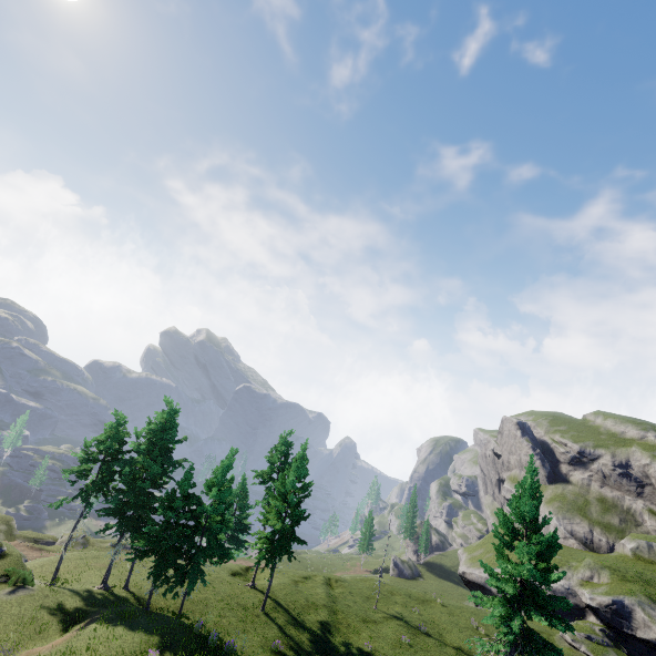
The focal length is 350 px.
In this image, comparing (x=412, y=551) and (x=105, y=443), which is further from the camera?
(x=412, y=551)

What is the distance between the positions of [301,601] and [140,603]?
13.9 metres

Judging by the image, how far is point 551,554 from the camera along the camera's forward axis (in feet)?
67.7

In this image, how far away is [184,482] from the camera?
25.5 m

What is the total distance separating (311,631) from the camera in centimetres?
2815

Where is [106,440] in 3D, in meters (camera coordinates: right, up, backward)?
(-17.99, -9.24, -29.54)

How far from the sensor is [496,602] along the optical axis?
21460 millimetres

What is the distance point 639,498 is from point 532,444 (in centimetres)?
1665

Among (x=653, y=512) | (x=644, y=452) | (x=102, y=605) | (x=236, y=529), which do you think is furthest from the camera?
(x=644, y=452)

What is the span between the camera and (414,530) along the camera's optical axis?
253ft

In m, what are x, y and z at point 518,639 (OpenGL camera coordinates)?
(11.07, -18.18, -20.77)

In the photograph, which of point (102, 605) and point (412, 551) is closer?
point (102, 605)

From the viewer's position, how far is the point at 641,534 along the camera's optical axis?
47.6 m

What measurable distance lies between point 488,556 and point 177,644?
151 feet

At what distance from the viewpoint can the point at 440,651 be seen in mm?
30060

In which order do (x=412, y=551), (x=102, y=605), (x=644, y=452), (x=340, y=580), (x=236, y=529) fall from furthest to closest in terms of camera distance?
1. (x=412, y=551)
2. (x=644, y=452)
3. (x=236, y=529)
4. (x=340, y=580)
5. (x=102, y=605)

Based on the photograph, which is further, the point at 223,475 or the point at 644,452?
the point at 644,452

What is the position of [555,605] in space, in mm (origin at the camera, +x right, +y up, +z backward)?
(12351, -15084, -19267)

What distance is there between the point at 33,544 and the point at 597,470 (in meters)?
88.1

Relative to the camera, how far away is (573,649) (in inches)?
1396

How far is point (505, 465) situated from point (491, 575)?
62198mm

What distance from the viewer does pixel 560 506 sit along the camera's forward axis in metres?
58.5

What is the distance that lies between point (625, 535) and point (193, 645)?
62493 mm
